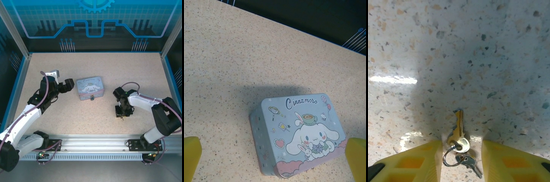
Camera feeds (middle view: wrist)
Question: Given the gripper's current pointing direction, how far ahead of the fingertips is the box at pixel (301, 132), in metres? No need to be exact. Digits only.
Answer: 0.13

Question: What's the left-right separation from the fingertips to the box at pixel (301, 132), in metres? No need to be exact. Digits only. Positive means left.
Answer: -0.05

